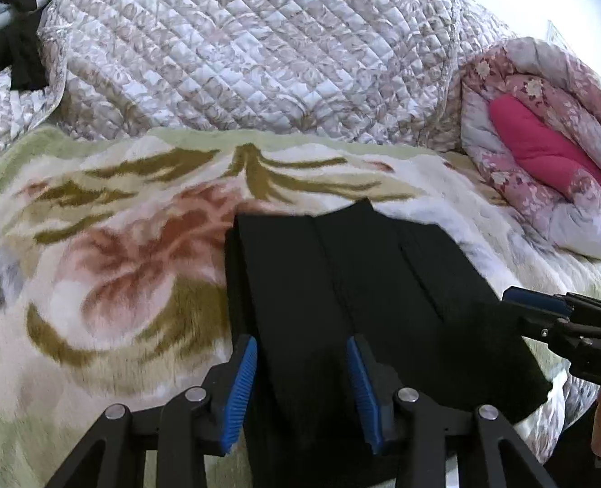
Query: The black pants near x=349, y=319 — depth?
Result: 145 mm
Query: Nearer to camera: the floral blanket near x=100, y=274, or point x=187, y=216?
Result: The floral blanket near x=100, y=274
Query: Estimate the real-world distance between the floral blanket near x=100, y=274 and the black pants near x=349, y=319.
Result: 197 mm
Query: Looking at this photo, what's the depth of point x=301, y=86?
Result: 432 mm
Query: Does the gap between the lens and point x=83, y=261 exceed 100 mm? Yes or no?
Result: Yes
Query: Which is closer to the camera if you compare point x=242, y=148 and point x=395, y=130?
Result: Point x=242, y=148
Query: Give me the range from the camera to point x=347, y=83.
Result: 439 mm
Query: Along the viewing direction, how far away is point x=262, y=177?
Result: 339 mm
